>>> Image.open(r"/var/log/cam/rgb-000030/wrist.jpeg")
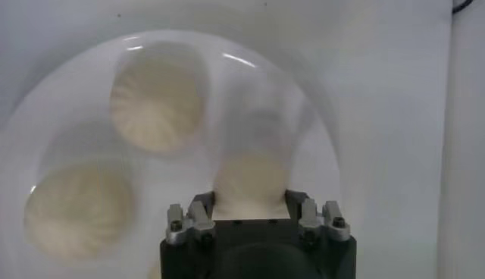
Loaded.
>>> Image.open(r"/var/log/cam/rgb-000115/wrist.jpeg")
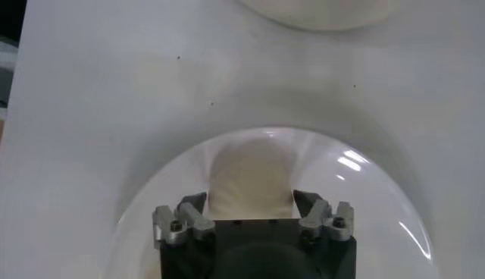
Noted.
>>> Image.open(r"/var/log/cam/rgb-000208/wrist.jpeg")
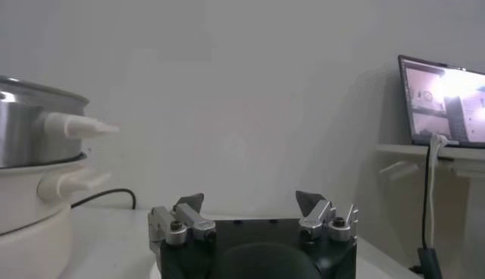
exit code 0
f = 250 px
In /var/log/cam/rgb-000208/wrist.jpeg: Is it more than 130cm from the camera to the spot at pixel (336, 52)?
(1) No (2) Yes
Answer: 1
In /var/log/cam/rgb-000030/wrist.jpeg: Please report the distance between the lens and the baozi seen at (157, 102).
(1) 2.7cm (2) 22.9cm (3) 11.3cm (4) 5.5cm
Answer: 2
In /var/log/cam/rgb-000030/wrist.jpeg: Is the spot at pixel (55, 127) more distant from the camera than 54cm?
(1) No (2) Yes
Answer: 1
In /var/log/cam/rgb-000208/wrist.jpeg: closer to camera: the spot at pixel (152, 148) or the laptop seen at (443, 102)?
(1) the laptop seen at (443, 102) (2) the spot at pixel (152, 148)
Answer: 2
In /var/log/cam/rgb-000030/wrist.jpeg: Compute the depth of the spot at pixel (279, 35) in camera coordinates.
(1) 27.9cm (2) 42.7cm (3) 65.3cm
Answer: 1
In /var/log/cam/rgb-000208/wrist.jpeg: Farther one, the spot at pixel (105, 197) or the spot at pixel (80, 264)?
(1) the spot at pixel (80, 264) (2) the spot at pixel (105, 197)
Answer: 2
